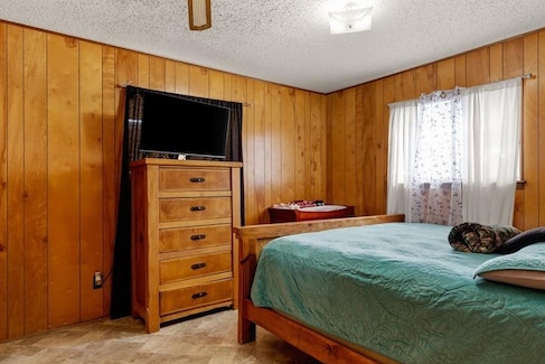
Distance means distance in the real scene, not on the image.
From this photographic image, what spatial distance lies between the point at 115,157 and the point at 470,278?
2.65 m

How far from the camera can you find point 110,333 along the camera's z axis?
2458mm

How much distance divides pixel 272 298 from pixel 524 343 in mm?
1288

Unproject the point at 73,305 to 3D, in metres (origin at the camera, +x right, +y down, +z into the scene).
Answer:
(-1.57, 0.97, 2.60)

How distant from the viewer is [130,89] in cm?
280

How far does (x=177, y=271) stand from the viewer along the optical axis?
2.60 meters

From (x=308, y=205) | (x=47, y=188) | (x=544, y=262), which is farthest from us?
(x=308, y=205)

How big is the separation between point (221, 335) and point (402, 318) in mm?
1513

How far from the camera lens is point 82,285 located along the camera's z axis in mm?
2645

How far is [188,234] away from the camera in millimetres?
2659

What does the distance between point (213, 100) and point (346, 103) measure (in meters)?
1.70

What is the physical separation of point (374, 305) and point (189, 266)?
5.45ft

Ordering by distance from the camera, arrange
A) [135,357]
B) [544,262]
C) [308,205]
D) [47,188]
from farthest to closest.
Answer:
[308,205], [47,188], [135,357], [544,262]

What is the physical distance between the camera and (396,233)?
2437 millimetres

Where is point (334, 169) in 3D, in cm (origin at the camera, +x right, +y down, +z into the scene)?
(78, -16, 427)

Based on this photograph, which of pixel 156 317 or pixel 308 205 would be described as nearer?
pixel 156 317

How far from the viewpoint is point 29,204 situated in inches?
96.2

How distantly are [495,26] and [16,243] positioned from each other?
385 centimetres

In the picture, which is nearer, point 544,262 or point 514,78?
point 544,262

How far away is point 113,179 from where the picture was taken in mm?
2802

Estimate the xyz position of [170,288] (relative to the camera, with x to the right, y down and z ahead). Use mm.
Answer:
(-785, 819, 2556)

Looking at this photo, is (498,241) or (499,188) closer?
(498,241)

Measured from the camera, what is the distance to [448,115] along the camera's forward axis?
3084mm
